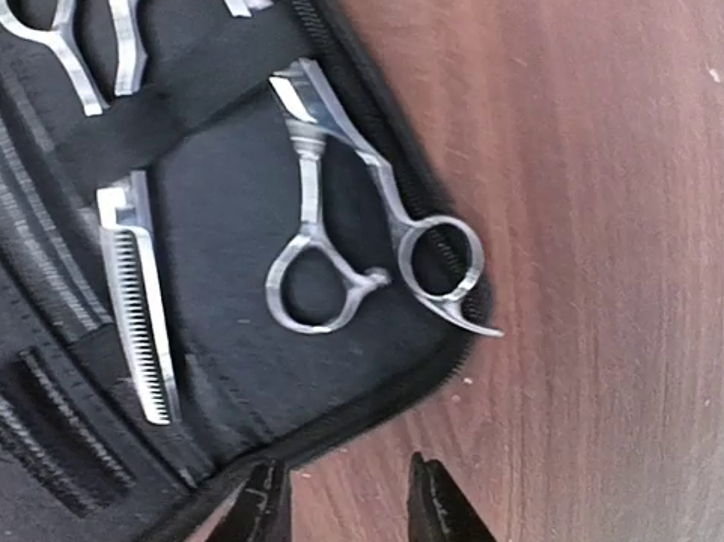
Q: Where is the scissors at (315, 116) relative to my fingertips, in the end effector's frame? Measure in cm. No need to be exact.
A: 1 left, 6 up, 7 forward
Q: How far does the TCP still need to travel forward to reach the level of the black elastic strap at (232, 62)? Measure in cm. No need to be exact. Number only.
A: 7
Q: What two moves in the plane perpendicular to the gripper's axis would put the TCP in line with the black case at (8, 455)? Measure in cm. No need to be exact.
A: 10 left, 3 down
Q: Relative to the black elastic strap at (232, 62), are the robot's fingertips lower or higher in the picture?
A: Lower.
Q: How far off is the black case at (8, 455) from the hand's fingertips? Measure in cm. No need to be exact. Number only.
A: 11
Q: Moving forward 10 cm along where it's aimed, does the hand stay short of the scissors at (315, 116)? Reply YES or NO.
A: NO.
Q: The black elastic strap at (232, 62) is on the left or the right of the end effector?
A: left
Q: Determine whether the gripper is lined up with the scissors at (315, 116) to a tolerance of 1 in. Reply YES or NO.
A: NO.
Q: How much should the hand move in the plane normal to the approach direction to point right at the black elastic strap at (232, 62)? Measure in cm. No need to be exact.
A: 3 left, 7 up
